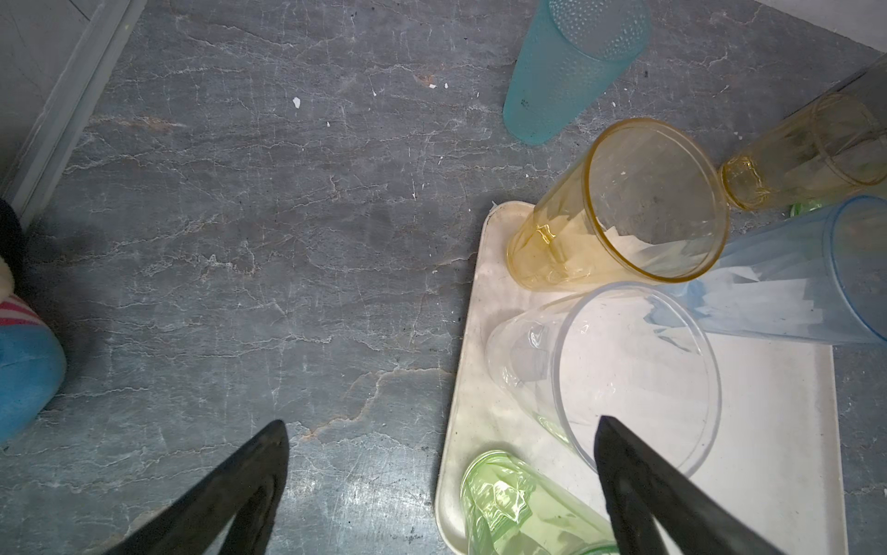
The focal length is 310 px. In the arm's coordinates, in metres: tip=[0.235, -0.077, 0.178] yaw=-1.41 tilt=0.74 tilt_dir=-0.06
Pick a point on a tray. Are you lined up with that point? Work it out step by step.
Tray: at (771, 467)
Going straight down, the gripper lands at: (404, 383)
Gap right in the image ≈ 0.347 m
Gap up in the image ≈ -0.080 m
Image right, in the arm's axes = (cos(yaw), sin(yaw)) = (cos(-1.41), sin(-1.41)) = (0.160, -0.987)
Image up, in the arm's axes = (-sin(yaw), cos(yaw)) = (0.987, 0.160)
Move = gap right × image right + gap up × image up = 0.347 × (0.160, -0.987) + (-0.080) × (0.987, 0.160) = (-0.023, -0.355) m
Target = tip + move = (0.235, -0.077) + (-0.023, -0.355) = (0.212, -0.432) m
Distance to move = √((-0.023)² + (-0.355)²) = 0.356 m
Lined up (within 0.02 m)? 0.356 ≥ 0.02, so no
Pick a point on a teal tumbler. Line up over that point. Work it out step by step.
Teal tumbler: at (586, 39)
Going straight down, the gripper lands at: (404, 383)
Gap right in the image ≈ 0.109 m
Gap up in the image ≈ 0.214 m
Image right, in the arm's axes = (cos(yaw), sin(yaw)) = (cos(-1.41), sin(-1.41)) = (0.160, -0.987)
Image up, in the arm's axes = (-sin(yaw), cos(yaw)) = (0.987, 0.160)
Move = gap right × image right + gap up × image up = 0.109 × (0.160, -0.987) + 0.214 × (0.987, 0.160) = (0.229, -0.073) m
Target = tip + move = (0.235, -0.077) + (0.229, -0.073) = (0.464, -0.150) m
Distance to move = √(0.229² + (-0.073)²) = 0.240 m
Lined up before moving (within 0.02 m)? 0.240 ≥ 0.02, so no
